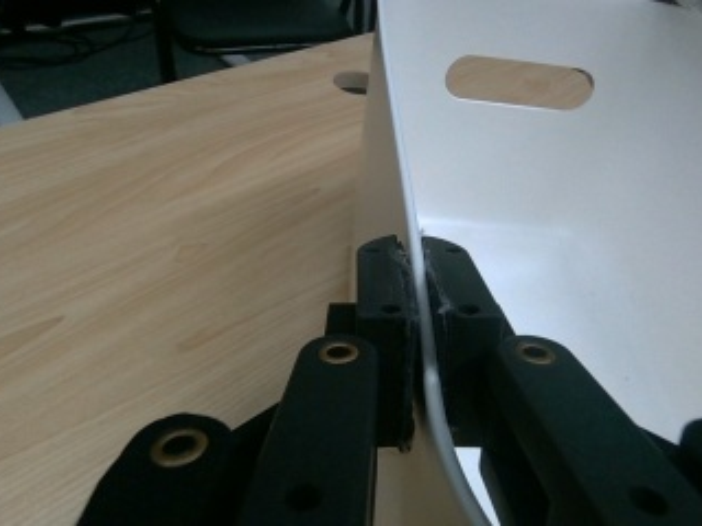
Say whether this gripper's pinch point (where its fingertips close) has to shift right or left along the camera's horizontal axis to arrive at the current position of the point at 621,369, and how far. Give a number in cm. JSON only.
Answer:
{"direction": "right", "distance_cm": 12.8}

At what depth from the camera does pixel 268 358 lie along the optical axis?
0.789 ft

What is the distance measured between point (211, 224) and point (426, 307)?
243 mm

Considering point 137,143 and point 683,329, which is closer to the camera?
point 683,329

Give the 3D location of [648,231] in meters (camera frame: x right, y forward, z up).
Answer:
(0.167, 0.261, 0.018)

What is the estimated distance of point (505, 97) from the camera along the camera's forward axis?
1.543ft

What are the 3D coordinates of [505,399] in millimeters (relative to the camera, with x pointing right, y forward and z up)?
(22, 67, -19)

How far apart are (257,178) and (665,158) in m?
0.254

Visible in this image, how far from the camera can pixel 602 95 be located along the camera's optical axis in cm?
26.2

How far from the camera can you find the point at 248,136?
378 mm

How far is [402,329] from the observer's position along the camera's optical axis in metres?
0.077

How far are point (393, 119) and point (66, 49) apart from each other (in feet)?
6.450

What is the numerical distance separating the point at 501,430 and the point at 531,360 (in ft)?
0.038

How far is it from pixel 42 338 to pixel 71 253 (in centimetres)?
6.0

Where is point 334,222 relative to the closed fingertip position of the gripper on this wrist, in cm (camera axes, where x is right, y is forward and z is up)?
(-2.4, 20.3, 3.4)

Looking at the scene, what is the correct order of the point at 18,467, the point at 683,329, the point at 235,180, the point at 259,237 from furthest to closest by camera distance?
the point at 235,180 → the point at 259,237 → the point at 683,329 → the point at 18,467

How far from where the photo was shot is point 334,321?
0.287 ft

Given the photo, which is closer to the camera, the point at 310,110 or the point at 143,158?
the point at 143,158

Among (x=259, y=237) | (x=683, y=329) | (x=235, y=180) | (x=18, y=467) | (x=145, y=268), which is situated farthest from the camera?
(x=235, y=180)

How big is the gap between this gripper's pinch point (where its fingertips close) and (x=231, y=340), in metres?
0.155

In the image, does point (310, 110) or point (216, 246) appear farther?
point (310, 110)

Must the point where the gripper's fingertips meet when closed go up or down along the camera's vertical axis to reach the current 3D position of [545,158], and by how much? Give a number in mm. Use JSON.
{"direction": "up", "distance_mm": 71}

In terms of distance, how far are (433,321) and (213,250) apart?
8.98 inches

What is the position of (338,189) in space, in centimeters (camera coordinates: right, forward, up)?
(-0.9, 34.1, 5.2)

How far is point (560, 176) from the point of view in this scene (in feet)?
0.950

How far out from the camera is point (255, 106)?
16.16 inches

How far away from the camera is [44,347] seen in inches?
9.21
